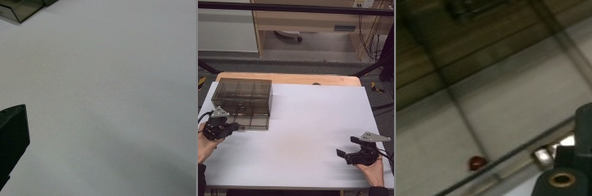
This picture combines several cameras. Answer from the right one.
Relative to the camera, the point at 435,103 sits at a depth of 19.8 centimeters.
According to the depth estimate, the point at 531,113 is 18.4 centimeters from the camera.
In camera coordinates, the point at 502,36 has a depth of 18.6 centimeters.
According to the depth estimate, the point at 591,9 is 20.1 centimeters from the camera.
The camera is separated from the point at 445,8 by 15.8 centimeters.
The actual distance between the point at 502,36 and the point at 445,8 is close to 3.8 centimeters.
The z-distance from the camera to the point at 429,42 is 17.0 centimeters.
